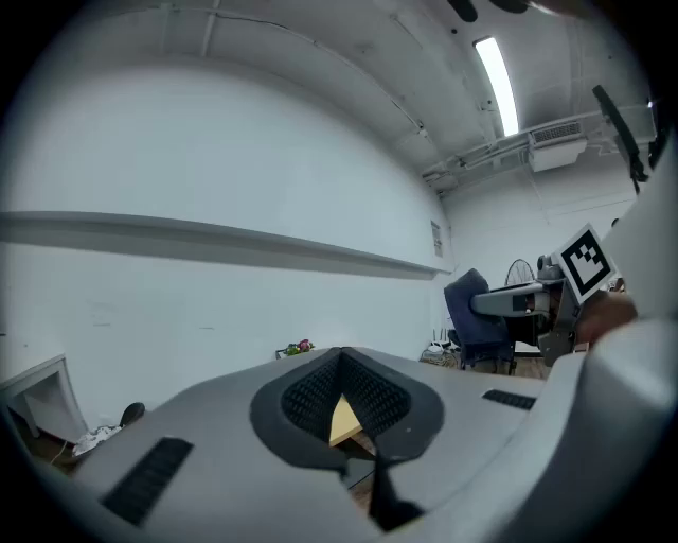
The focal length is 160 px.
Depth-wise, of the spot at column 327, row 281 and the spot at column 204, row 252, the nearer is the spot at column 204, row 252.
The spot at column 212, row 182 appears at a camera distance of 23.6 inches.
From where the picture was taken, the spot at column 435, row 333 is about 85.2 inches away.
